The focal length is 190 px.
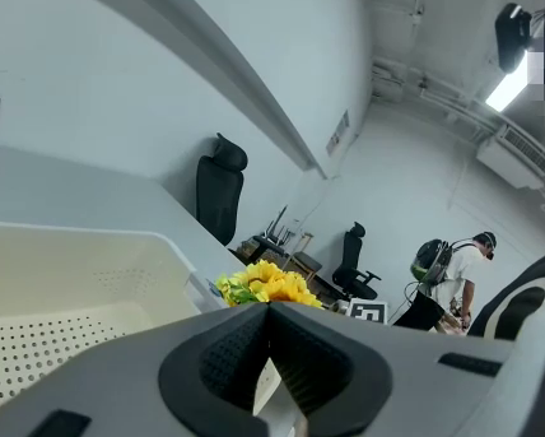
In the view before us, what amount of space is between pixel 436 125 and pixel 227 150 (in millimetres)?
2932

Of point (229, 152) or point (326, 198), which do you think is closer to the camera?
point (229, 152)

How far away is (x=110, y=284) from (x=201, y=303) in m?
0.142

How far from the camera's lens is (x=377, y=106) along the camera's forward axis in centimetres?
243.3

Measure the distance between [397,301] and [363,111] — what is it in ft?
8.838

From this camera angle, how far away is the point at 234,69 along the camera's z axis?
81.1 cm

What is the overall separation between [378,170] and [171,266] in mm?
2826

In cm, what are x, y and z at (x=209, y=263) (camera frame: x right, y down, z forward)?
(-17.6, 12.6, 51.6)

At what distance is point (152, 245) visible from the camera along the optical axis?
24.9 cm

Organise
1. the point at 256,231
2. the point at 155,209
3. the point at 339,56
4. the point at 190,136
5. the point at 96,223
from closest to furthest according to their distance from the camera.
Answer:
the point at 96,223 < the point at 155,209 < the point at 190,136 < the point at 339,56 < the point at 256,231

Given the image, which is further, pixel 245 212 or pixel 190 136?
pixel 245 212

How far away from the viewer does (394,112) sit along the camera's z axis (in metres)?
2.332

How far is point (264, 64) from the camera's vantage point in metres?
0.782

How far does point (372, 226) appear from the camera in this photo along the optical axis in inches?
96.59

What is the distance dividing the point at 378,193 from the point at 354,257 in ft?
3.127

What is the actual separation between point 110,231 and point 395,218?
2.822 metres

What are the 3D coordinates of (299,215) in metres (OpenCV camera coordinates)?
(0.395, -0.037, 2.751)

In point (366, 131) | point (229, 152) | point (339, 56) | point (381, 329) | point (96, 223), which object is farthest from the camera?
point (366, 131)

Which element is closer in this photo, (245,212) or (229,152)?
(229,152)

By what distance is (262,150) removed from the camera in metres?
1.422

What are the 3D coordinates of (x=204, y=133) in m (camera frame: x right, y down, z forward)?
(-0.362, -0.455, 0.939)

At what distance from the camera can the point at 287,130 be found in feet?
4.811

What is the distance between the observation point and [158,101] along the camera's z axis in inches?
25.80
